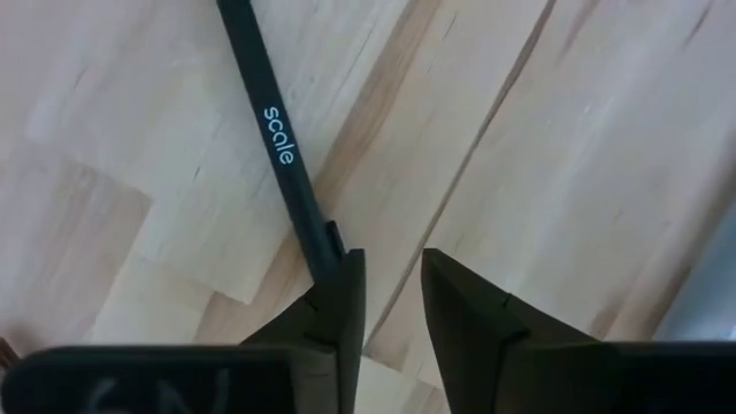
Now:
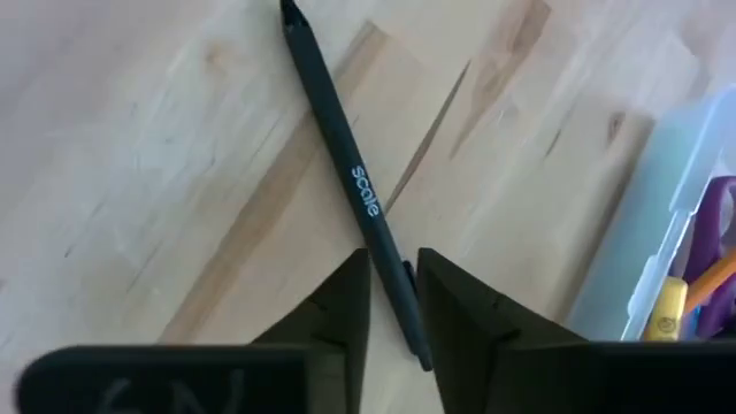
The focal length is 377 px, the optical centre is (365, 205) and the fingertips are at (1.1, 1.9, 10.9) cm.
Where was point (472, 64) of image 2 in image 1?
out of view
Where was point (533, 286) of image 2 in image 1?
[664, 202]
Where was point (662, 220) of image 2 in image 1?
out of view
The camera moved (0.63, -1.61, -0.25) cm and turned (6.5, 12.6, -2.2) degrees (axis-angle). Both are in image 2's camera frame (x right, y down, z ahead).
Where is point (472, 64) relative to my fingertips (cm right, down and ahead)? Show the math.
In image 1: out of view, so can't triangulate
Estimated depth ≈ 15.5 cm
Right of the camera = (x - centre x) · depth / focal length = (472 - 365) · 15.5 / 377 = 4.4 cm
Down from the camera = (y - centre y) · depth / focal length = (64 - 205) · 15.5 / 377 = -5.8 cm
From the fingertips = (right, down, depth) - fingertips = (4.4, -5.8, 15.5) - (1.1, 1.9, 10.9) = (3.3, -7.7, 4.6) cm
Between the fingers? no
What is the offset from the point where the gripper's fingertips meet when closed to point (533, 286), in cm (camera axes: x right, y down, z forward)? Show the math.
In image 1: (664, 202)
Lens distortion: small
With the camera's turn undone = (664, 202) rotated by (-6.5, -12.6, 2.2) degrees = (548, 251)
Shift in y = 251 - 286 = -35 px
Pixels from centre = 251 - 205 = 46 px
Depth = (focal length · move down - pixels from centre · move ahead) / shift = (377 · (-1.61) - 46 · (-0.25)) / (-35) = (-606.97 - (-11.5)) / (-35) = -595.47 / (-35) = 17.0 cm
Right of the camera = (x - centre x) · depth / focal length = (533 - 365) · 17.0 / 377 = 7.6 cm
Down from the camera = (y - centre y) · depth / focal length = (286 - 205) · 17.0 / 377 = 3.7 cm
From the fingertips = (right, down, depth) - fingertips = (7.6, 3.7, 17.0) - (1.1, 1.9, 10.9) = (6.5, 1.8, 6.1) cm
Between the fingers? no
